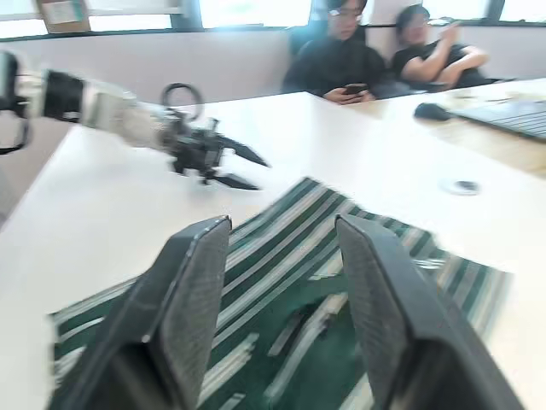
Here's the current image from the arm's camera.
Prompt: Please report the distance between the lens and pixel column 20, row 289. Give it in centimetres. No need to be exact.
Response: About 25 cm.

Prompt: Roughly how much farther back than pixel column 312, row 328 is pixel column 270, row 199? Give it in centimetres. No need to be exact.
Response: My estimate is 16 cm.

Prompt: Tell me how far into the scene pixel column 281, row 360 sits, measured from the camera. Give it in centimetres. No need to be exact.
Response: It's about 18 cm away.

Prompt: How far is pixel column 251, row 212 from me, looking through this camera? Give it in centimetres. No need to be exact.
Response: It's 33 cm away.

